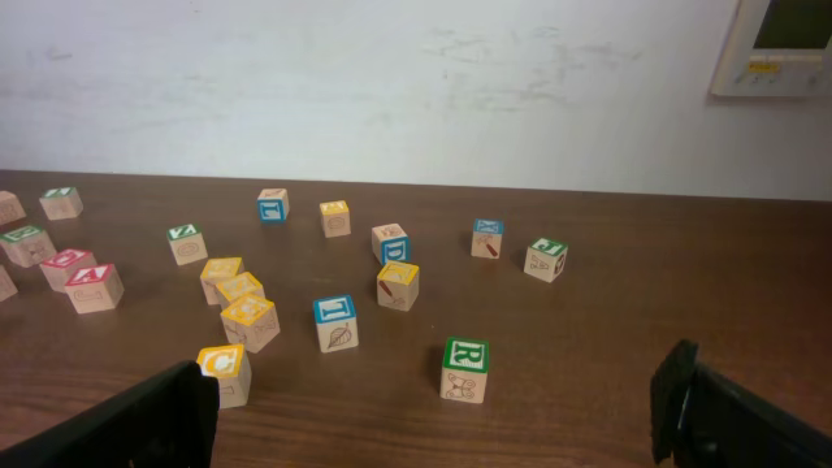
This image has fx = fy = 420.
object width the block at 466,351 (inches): 1.1
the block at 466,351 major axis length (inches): 1.7
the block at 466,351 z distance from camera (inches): 11.6
